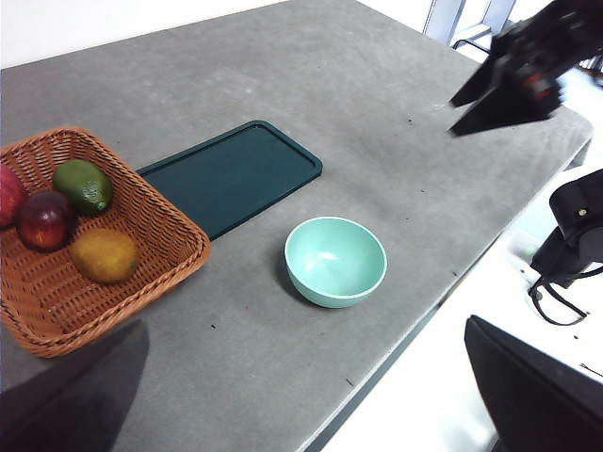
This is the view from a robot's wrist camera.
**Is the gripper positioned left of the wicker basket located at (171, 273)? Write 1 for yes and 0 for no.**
0

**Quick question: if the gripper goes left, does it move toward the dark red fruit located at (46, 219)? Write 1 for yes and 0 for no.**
1

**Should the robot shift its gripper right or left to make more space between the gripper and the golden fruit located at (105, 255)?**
Right

